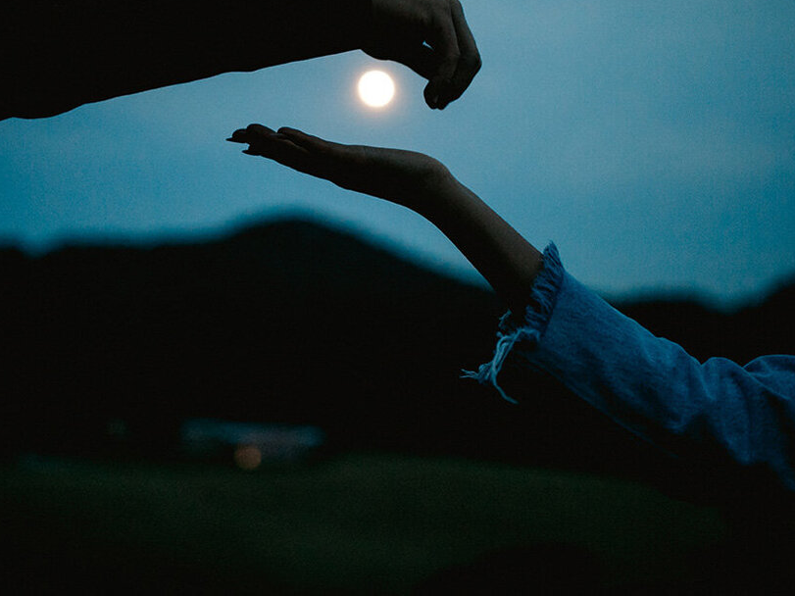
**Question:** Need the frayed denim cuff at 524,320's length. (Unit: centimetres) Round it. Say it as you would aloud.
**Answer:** Twelve centimetres.

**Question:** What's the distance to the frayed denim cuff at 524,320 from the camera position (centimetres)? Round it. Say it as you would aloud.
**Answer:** Fifty-seven centimetres.

